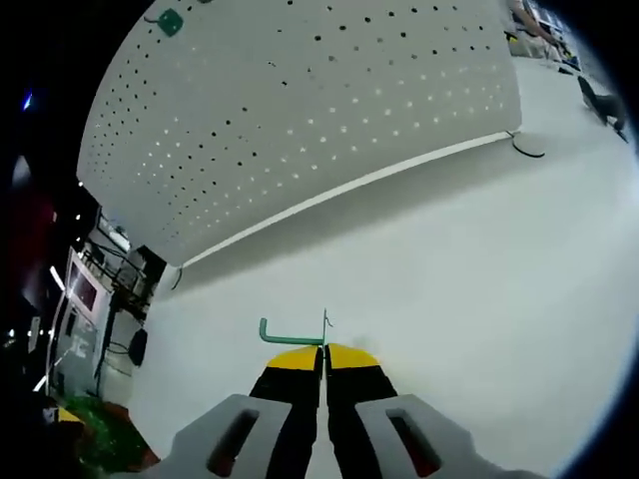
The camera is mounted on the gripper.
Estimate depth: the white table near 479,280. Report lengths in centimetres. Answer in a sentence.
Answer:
Along the camera's viewing axis, the white table near 479,280 is 12.0 cm out.
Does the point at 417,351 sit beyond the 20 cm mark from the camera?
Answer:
nope
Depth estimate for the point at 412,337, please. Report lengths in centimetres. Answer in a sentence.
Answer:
Seen from the camera, the point at 412,337 lies at a depth of 12.5 cm.
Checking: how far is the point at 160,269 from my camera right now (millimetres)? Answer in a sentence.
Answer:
From the lens, the point at 160,269 is about 2007 mm away.
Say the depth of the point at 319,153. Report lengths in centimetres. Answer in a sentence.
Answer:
In camera coordinates, the point at 319,153 has a depth of 22.4 cm.
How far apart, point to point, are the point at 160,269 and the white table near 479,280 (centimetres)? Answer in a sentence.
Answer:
A string stretched from the point at 160,269 to the white table near 479,280 would measure 283.4 cm.
